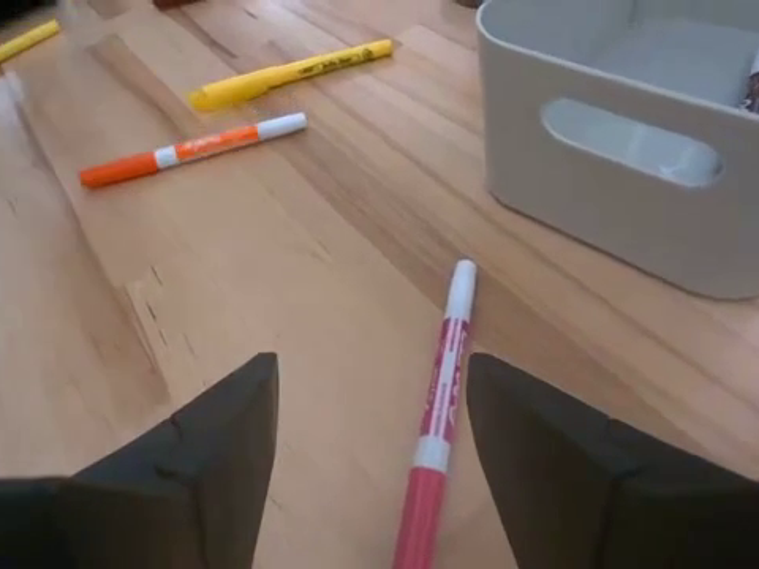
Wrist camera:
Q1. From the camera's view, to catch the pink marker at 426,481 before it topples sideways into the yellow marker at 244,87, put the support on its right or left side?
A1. left

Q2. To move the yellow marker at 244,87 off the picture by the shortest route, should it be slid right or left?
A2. left

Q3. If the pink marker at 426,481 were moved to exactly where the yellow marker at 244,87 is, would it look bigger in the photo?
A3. no

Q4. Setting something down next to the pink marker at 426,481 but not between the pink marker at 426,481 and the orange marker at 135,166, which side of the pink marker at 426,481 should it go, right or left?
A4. right

